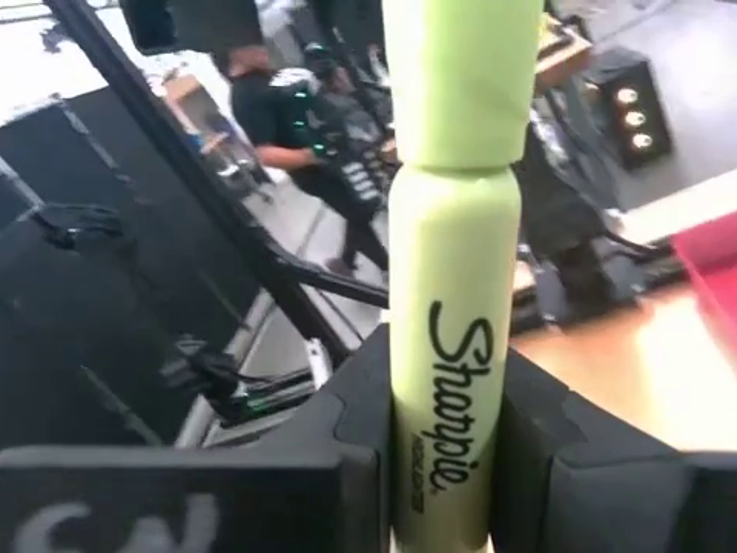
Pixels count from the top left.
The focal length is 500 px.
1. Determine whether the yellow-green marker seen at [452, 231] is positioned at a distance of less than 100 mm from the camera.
yep
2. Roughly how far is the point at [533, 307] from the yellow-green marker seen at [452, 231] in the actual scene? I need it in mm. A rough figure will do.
627
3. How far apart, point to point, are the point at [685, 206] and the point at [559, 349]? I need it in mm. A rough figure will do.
302
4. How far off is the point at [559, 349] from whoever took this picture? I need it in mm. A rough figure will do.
598
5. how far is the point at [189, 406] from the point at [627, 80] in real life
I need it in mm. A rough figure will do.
2845
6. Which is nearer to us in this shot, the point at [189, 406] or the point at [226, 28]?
point at [226, 28]
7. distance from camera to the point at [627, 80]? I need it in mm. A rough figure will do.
2419
